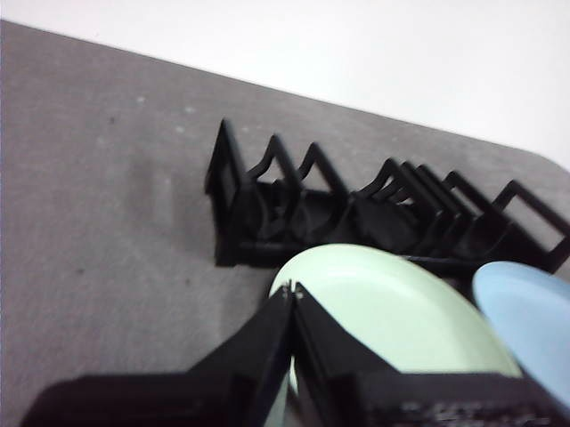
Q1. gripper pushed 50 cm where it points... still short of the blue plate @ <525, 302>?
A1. No.

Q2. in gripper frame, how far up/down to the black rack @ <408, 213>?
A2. Down by 7.7 cm.

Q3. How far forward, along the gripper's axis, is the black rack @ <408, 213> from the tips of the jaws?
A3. Approximately 29.3 cm.

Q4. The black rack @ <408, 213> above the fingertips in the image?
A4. Yes.

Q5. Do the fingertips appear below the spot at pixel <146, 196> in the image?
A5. Yes.

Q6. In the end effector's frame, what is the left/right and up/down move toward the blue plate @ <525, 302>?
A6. Right by 25.1 cm, down by 17.1 cm.

